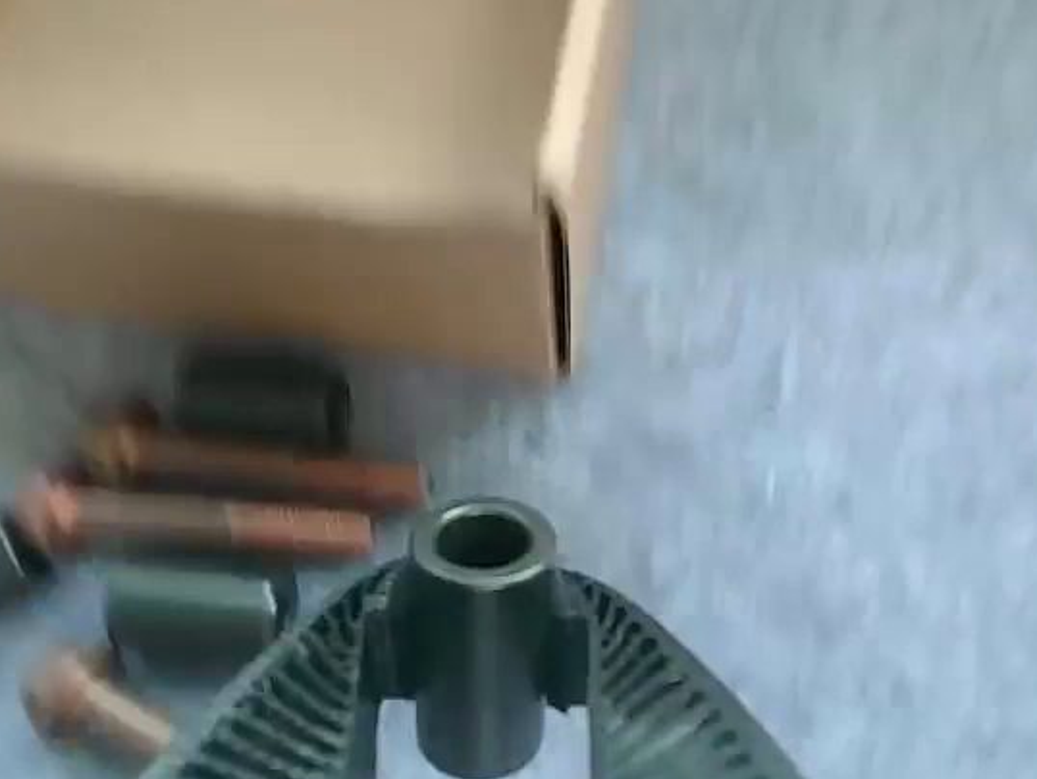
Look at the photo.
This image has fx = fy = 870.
Which border of the image, left or right, is nearer to the cardboard box at pixel x=342, y=155?
Left
A vertical line starts at the photo's centre and slides sideways. To reach a side edge without ever crossing the cardboard box at pixel x=342, y=155, which way should it slide, left or right?
Right
